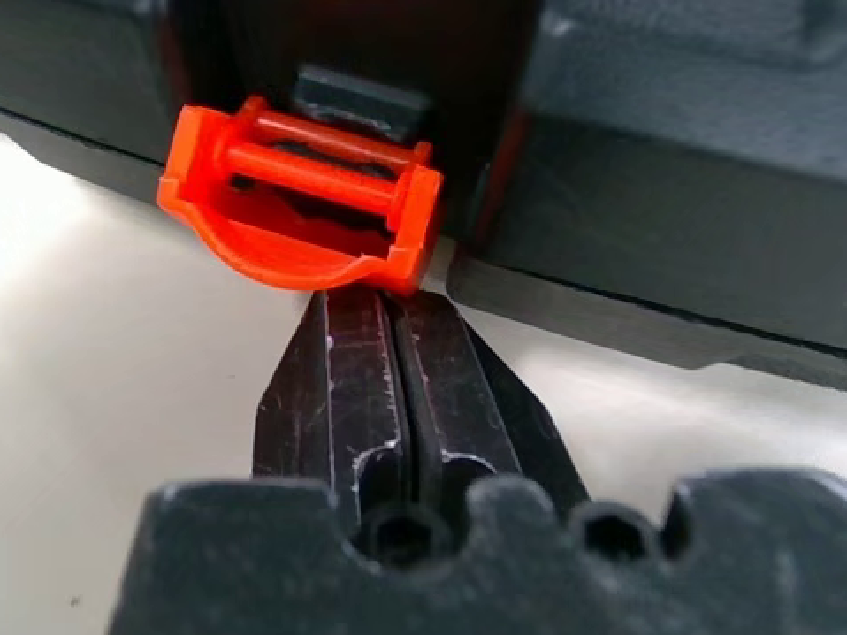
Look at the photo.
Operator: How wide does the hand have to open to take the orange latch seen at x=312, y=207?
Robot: It's about 1.7 centimetres across.
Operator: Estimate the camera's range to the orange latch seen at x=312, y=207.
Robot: It's about 7.5 centimetres away.
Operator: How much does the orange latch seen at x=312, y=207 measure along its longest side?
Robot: Approximately 2.6 centimetres.
